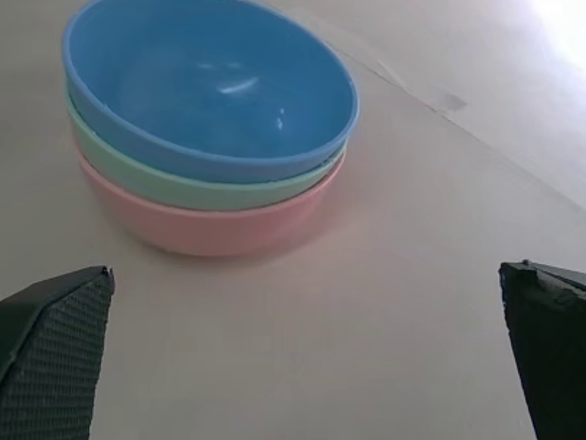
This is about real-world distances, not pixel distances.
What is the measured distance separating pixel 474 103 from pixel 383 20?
0.404 ft

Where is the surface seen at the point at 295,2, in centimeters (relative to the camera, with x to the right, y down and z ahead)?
(0.2, -18.7, 48.8)

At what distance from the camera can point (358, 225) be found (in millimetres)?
308

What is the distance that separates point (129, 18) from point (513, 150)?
0.852 feet

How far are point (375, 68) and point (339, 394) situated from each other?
0.901ft

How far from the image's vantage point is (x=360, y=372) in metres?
0.242

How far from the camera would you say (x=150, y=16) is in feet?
0.907

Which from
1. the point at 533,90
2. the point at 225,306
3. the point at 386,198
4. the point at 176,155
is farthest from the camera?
the point at 533,90

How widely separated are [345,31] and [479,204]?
203mm

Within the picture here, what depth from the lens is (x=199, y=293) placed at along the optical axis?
25.6cm

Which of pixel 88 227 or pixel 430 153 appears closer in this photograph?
pixel 88 227

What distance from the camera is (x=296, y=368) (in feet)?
0.782

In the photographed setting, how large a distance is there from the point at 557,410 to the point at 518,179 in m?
0.306

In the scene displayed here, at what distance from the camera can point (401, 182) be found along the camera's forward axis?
342 mm

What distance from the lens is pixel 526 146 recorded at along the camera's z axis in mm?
393

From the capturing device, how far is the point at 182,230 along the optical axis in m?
0.234

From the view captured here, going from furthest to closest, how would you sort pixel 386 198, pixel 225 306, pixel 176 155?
pixel 386 198, pixel 225 306, pixel 176 155

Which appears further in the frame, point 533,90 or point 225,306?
point 533,90

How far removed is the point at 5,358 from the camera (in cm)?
6.4

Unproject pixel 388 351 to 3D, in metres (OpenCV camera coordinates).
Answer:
(0.042, 0.058, 0.253)

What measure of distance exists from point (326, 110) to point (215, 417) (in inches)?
5.91

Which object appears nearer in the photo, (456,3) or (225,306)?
(225,306)

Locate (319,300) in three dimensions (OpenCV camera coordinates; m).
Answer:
(0.012, 0.038, 0.266)
